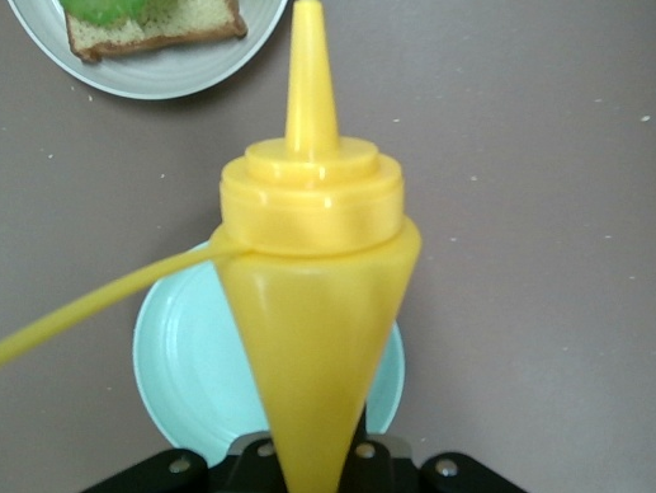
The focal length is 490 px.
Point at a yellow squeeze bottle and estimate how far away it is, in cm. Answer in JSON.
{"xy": [311, 196], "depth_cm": 9.1}
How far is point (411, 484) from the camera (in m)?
0.11
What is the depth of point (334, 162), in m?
0.09
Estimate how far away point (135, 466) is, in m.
0.11
